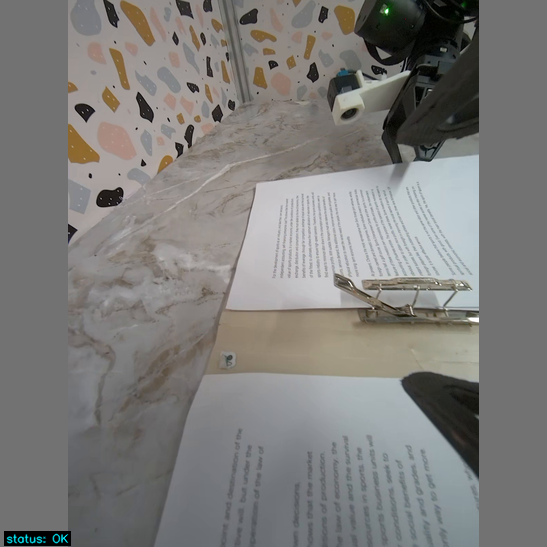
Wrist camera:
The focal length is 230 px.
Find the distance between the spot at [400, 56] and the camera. Estimated at 26.0 cm.
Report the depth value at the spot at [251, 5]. 55.1 cm, roughly.
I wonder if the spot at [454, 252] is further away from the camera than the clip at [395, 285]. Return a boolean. true
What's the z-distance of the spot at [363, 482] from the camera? 12.7 cm, roughly.
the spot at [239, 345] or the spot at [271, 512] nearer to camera Looks like the spot at [271, 512].
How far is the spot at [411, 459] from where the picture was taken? I'd estimate 12.9 cm.
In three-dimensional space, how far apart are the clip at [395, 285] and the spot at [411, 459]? They're about 10.3 cm apart.
